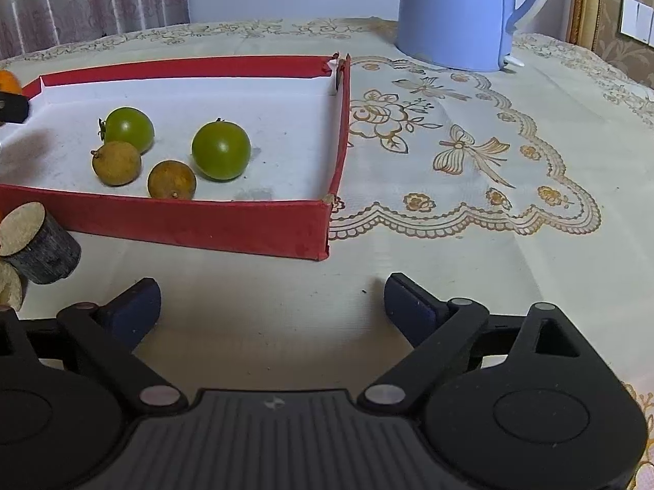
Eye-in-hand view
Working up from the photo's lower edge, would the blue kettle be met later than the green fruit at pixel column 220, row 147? Yes.
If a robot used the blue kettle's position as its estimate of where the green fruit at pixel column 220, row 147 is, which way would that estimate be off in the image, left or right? Right.
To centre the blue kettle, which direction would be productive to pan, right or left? Right.
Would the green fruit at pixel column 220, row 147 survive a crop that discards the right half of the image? Yes.
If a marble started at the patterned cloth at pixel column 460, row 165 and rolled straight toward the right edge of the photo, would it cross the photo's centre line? No.
